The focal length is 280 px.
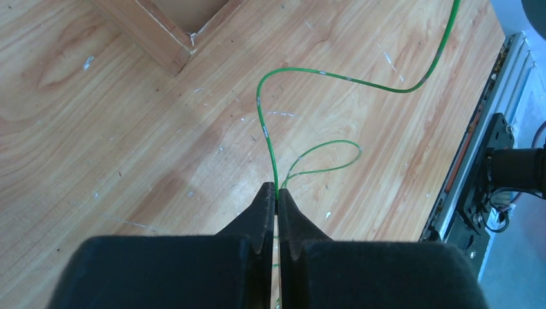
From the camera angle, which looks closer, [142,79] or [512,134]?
[142,79]

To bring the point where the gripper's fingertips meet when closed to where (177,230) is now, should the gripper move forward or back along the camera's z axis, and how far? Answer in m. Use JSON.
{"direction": "forward", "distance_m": 0.042}

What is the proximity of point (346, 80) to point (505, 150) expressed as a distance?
0.976 ft

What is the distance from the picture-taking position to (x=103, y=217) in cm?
16.9

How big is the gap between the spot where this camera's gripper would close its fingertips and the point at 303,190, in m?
0.102

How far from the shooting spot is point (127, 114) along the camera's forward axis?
0.582ft

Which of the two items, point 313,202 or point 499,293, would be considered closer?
point 313,202

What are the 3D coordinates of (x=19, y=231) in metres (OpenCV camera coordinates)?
(-0.140, 0.040, 0.149)

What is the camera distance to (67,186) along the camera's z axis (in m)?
0.160

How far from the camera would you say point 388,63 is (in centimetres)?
31.6

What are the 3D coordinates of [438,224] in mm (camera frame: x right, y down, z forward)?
(216, 90, 371)

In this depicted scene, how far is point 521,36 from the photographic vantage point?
531 millimetres

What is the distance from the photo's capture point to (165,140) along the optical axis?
0.189 m

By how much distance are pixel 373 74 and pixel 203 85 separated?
191 mm

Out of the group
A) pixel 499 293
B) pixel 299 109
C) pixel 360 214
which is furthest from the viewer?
pixel 499 293

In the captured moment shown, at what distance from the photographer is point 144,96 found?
183 mm

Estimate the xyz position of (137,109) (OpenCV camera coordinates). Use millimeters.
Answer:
(-92, -32, 181)

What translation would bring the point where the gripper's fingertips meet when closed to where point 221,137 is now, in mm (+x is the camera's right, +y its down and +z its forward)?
(-42, -34, 61)

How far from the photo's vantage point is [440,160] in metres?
0.366

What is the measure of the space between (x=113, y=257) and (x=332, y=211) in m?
0.247

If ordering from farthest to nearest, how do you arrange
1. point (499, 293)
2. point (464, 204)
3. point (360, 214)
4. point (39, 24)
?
point (499, 293) > point (464, 204) > point (360, 214) > point (39, 24)

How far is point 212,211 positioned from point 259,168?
5.0 cm

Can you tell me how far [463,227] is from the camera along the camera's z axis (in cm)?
39.4

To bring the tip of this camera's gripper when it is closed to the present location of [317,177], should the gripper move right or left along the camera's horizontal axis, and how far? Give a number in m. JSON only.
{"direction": "right", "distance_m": 0.037}

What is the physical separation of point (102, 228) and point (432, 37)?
16.64 inches

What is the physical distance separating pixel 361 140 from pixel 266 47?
0.440 feet
